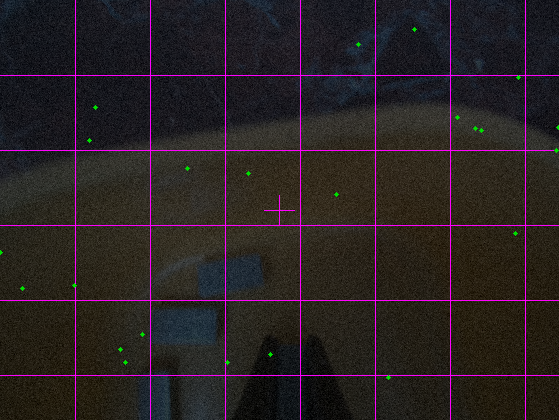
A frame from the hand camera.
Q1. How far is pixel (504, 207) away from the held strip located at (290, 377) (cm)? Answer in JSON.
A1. {"answer_cm": 7.9}

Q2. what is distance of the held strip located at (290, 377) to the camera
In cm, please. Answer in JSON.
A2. {"answer_cm": 8.0}

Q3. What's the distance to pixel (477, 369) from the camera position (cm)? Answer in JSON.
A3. {"answer_cm": 8.8}

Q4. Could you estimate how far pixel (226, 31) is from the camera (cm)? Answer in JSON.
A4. {"answer_cm": 13.1}

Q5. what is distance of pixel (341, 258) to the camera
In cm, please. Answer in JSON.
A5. {"answer_cm": 10.5}

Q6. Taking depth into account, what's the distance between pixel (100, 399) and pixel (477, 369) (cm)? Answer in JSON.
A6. {"answer_cm": 14.4}

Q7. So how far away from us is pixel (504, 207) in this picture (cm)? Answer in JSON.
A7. {"answer_cm": 5.9}

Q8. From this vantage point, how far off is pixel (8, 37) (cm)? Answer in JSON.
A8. {"answer_cm": 13.3}

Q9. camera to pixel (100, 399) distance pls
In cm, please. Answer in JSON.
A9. {"answer_cm": 9.0}

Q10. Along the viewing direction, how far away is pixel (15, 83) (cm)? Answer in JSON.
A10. {"answer_cm": 12.8}

